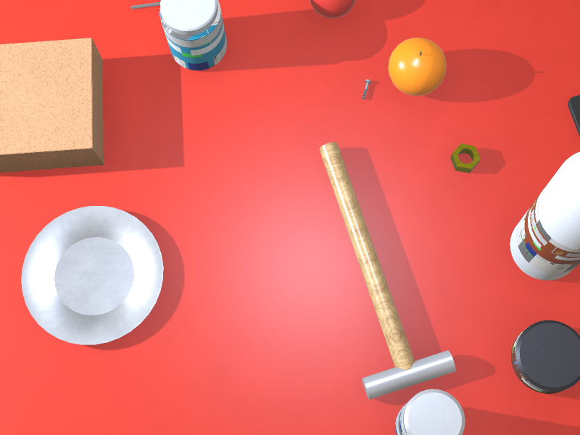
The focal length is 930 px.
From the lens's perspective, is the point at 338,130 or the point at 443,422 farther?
the point at 338,130

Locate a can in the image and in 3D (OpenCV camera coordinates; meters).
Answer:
(547,357), at (0.306, 0.166, 1.110)

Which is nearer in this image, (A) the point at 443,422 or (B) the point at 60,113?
(A) the point at 443,422

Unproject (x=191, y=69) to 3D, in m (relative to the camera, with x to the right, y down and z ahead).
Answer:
(-0.132, -0.199, 1.257)

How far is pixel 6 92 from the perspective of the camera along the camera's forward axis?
1.194 m

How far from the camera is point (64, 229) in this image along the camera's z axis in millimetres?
1195

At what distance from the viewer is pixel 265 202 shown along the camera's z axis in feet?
3.971

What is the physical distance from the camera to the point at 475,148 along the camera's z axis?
1.206 meters

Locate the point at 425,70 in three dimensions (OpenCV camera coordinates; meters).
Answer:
(0.173, -0.186, 1.187)

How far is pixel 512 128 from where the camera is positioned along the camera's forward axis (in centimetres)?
123.0

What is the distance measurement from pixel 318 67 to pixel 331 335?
364 millimetres

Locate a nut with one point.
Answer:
[465,150]

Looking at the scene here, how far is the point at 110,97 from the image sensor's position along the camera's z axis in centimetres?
125.8

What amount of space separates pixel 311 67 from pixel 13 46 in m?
0.391

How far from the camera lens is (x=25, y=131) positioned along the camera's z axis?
117.8 centimetres

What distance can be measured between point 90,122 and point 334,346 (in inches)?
16.37

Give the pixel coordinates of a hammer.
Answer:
[379, 292]

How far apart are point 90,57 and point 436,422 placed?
24.69 inches

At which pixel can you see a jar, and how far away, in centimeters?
[194,32], 116.3 centimeters

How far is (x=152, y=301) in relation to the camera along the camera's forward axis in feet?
3.814
